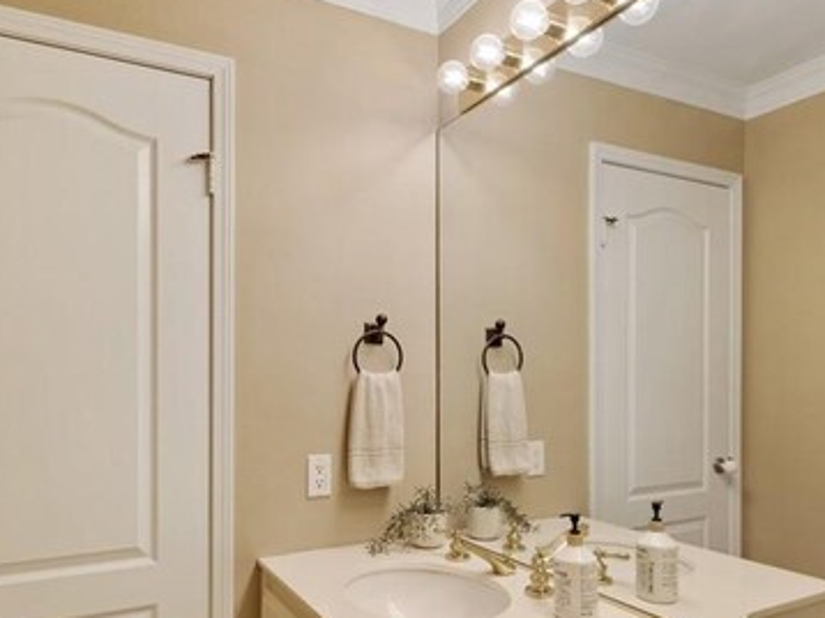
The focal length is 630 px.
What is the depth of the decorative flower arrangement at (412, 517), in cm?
184.7
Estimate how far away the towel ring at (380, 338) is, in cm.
186.9
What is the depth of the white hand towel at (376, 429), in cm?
181.2
